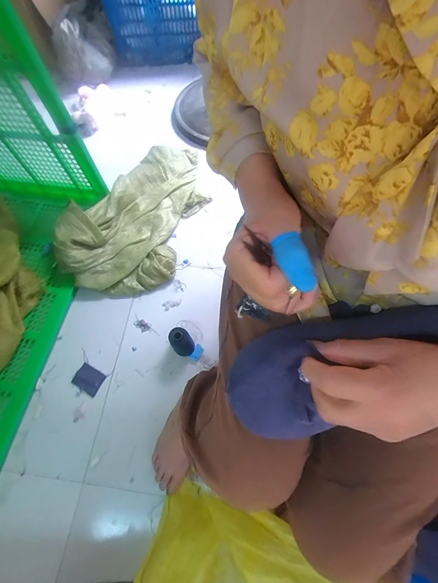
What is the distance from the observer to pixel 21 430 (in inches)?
27.16

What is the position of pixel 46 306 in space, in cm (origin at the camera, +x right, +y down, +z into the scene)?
(-51.6, 4.6, 81.5)

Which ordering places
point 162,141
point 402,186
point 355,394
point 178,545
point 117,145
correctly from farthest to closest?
point 162,141, point 117,145, point 178,545, point 355,394, point 402,186

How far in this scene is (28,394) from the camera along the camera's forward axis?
72.7 centimetres

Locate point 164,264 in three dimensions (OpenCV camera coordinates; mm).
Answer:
(-167, -83, 832)

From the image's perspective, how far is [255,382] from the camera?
0.798ft

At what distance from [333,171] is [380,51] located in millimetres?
65

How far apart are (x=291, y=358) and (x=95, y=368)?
66.2cm

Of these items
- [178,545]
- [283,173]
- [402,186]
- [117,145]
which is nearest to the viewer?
[402,186]

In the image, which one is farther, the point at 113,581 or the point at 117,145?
the point at 117,145

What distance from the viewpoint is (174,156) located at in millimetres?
1029

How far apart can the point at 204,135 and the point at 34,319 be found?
2.943ft

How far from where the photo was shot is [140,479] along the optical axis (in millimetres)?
648

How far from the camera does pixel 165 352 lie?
76.4 centimetres

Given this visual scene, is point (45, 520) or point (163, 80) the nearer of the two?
point (45, 520)

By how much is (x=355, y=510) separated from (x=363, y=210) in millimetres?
260

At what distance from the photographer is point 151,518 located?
61.2 centimetres

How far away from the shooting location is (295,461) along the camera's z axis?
0.271m

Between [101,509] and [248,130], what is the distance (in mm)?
813

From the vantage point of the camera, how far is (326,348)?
0.237 meters

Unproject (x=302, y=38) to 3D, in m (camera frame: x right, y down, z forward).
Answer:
(0.051, -0.155, 0.166)

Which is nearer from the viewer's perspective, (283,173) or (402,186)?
(402,186)

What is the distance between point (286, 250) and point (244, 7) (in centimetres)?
14.9
